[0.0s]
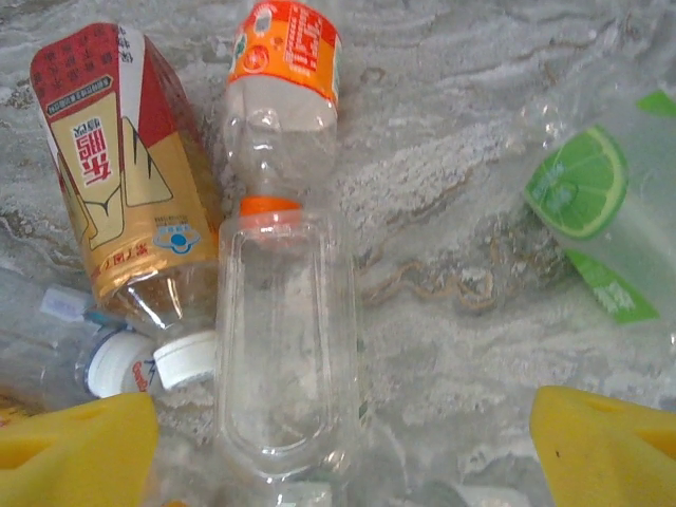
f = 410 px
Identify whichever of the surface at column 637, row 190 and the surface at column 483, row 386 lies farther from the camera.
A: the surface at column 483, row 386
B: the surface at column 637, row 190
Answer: A: the surface at column 483, row 386
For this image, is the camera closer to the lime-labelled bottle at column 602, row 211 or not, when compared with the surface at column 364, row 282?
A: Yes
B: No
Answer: A: Yes
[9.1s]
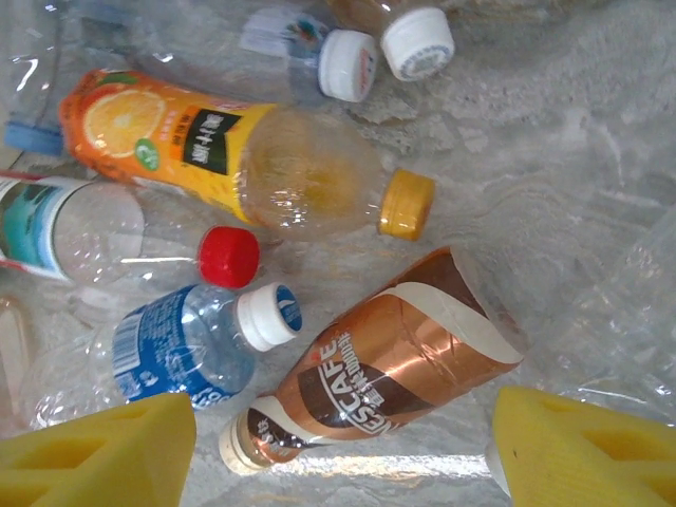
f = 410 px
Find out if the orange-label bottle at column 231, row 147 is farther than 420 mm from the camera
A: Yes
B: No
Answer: B: No
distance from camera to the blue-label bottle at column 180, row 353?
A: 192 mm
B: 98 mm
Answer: A: 192 mm
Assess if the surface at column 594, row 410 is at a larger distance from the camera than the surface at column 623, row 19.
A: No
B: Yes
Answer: A: No
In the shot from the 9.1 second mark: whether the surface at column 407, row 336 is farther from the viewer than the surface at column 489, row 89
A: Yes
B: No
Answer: B: No
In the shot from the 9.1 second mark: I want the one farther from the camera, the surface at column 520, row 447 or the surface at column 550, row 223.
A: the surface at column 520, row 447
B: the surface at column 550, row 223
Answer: B: the surface at column 550, row 223
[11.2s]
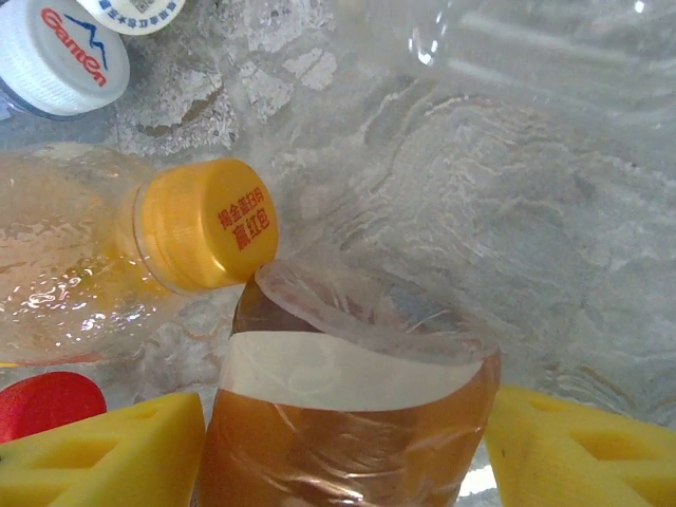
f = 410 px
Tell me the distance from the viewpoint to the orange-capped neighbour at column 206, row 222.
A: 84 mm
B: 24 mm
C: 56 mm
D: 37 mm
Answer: A: 84 mm
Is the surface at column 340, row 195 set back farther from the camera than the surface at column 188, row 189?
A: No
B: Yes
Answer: B: Yes
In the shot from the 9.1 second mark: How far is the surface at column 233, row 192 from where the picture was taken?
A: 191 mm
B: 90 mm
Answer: A: 191 mm
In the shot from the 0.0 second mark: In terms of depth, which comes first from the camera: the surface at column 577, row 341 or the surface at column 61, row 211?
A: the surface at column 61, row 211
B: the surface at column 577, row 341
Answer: B: the surface at column 577, row 341
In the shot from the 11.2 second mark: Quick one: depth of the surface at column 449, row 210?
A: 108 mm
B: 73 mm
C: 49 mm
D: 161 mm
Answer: A: 108 mm
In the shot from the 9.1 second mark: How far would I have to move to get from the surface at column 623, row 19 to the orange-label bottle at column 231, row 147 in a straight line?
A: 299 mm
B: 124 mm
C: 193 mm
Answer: C: 193 mm
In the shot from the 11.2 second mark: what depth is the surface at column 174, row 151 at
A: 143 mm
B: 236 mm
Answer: A: 143 mm
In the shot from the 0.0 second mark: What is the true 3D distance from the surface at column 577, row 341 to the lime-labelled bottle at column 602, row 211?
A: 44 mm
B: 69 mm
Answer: B: 69 mm
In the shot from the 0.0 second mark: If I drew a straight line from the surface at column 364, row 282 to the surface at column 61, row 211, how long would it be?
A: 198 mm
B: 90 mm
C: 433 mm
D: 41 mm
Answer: A: 198 mm
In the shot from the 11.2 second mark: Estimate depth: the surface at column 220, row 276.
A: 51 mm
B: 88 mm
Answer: B: 88 mm
